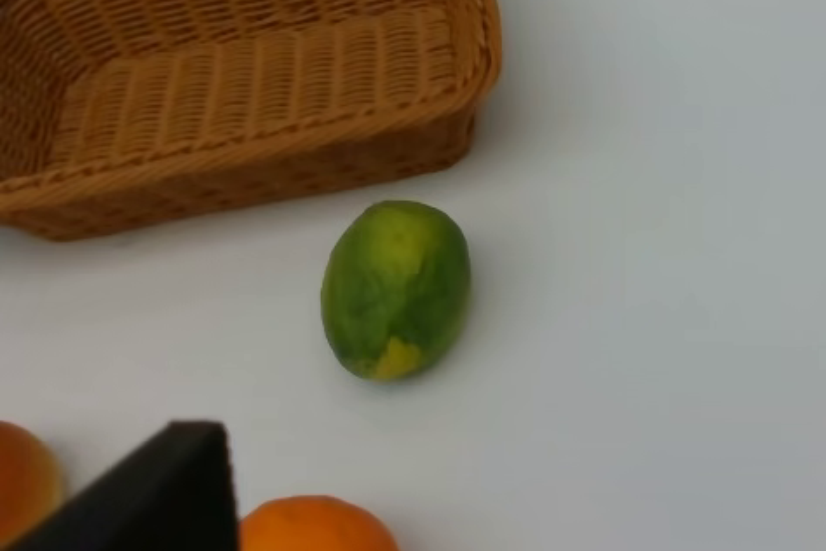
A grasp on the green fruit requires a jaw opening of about 6.4 cm.
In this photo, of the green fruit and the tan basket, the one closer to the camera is the green fruit.
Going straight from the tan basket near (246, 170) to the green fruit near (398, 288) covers 13.2 cm.
